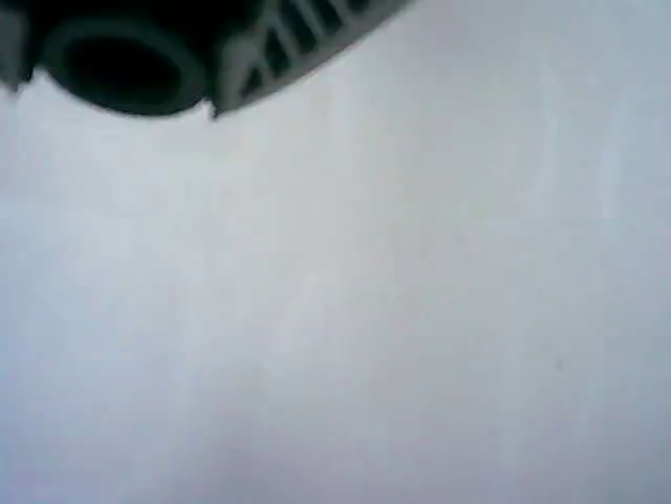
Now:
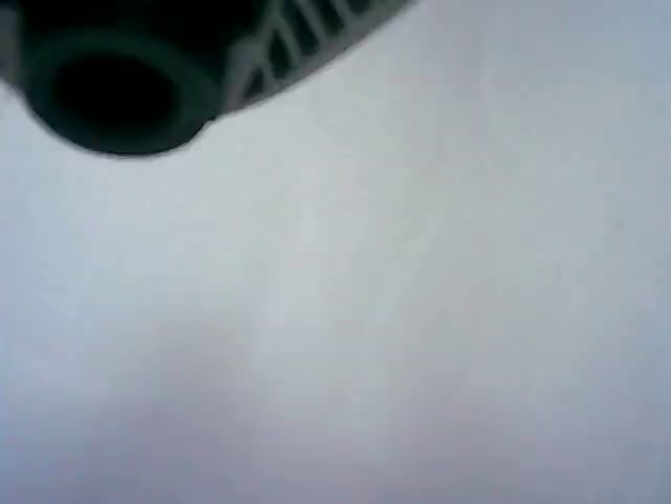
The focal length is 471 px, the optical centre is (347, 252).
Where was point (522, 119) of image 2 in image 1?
[455, 115]
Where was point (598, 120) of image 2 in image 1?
[515, 110]
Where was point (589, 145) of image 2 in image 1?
[512, 131]
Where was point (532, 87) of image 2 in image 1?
[458, 90]
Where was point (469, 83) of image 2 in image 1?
[408, 91]
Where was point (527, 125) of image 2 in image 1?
[460, 120]
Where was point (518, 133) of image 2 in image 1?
[453, 127]
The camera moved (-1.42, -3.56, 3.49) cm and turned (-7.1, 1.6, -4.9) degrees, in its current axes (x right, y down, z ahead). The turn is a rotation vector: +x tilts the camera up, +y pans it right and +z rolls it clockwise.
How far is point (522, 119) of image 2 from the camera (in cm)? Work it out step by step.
Match in image 1: (455, 115)
Lens distortion: small
With the camera's turn undone = (455, 115) rotated by (7.1, -1.6, 4.9) degrees = (460, 60)
Disparity in x = 460 - 522 = -62 px
Pixels from centre = 460 - 347 = 113 px
Depth = (focal length * move right - pixels from centre * move ahead) / disparity = (471 * (-1.42) - 113 * 3.49) / (-62) = (-668.82 - 394.37) / (-62) = -1063.19 / (-62) = 17.1 cm
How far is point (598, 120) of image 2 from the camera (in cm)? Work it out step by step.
Match in image 1: (515, 110)
Lens distortion: small
With the camera's turn undone = (515, 110) rotated by (7.1, -1.6, 4.9) degrees = (522, 61)
Disparity in x = 522 - 598 = -76 px
Pixels from centre = 522 - 347 = 175 px
Depth = (focal length * move right - pixels from centre * move ahead) / disparity = (471 * (-1.42) - 175 * 3.49) / (-76) = (-668.82 - 610.75) / (-76) = -1279.57 / (-76) = 16.8 cm
